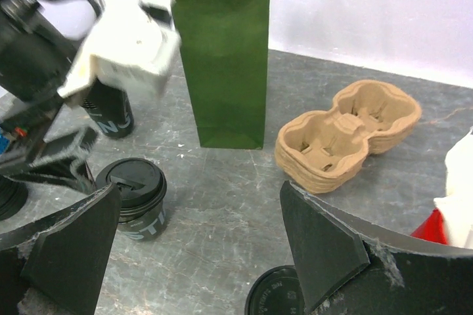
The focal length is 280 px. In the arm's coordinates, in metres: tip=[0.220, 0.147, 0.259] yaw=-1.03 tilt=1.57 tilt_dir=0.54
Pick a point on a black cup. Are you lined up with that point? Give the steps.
Black cup: pixel (135, 174)
Going straight down, the gripper lands at: (226, 303)
Error right in the picture ≈ -0.101 m
Error up in the picture ≈ 0.126 m
Picture right, in the arm's axes = (cos(yaw), sin(yaw)) = (cos(-1.03), sin(-1.03)) = (0.515, -0.857)
Picture up, in the arm's axes = (-sin(yaw), cos(yaw)) = (0.857, 0.515)
Move = error right × picture right + error up × picture up = -0.101 × (0.515, -0.857) + 0.126 × (0.857, 0.515) = (0.056, 0.151) m
Goal = tip + move = (0.220, 0.147) + (0.056, 0.151) = (0.276, 0.298) m
Distance to move = √(0.056² + 0.151²) = 0.161 m
Lined up (within 0.02 m)? 0.161 ≥ 0.02, so no
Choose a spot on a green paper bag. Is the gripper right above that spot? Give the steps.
Green paper bag: pixel (221, 25)
Going straight down, the gripper lands at: (226, 303)
Error right in the picture ≈ 0.019 m
Error up in the picture ≈ 0.241 m
Picture right, in the arm's axes = (cos(yaw), sin(yaw)) = (cos(-1.03), sin(-1.03)) = (0.515, -0.857)
Picture up, in the arm's axes = (-sin(yaw), cos(yaw)) = (0.857, 0.515)
Move = error right × picture right + error up × picture up = 0.019 × (0.515, -0.857) + 0.241 × (0.857, 0.515) = (0.216, 0.108) m
Goal = tip + move = (0.220, 0.147) + (0.216, 0.108) = (0.436, 0.255) m
Distance to move = √(0.216² + 0.108²) = 0.241 m
Lined up (within 0.02 m)? 0.241 ≥ 0.02, so no
